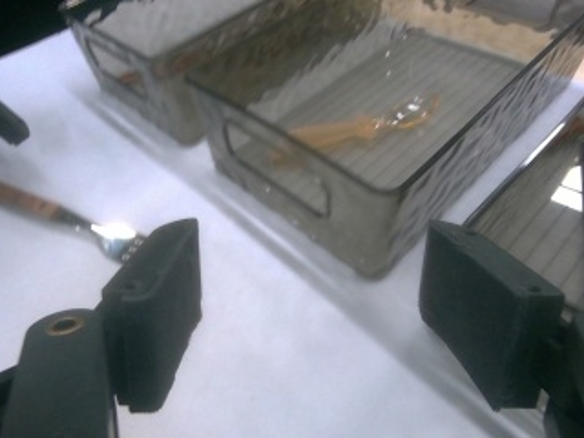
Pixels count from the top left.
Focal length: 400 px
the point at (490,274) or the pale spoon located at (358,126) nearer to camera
point at (490,274)
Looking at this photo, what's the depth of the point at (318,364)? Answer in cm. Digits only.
20.1
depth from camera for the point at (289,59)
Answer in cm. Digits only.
29.6
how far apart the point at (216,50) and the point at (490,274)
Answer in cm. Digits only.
25.8
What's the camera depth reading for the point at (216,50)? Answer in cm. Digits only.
27.9
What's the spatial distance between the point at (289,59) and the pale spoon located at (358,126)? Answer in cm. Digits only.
7.3
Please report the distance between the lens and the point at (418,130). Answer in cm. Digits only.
30.1
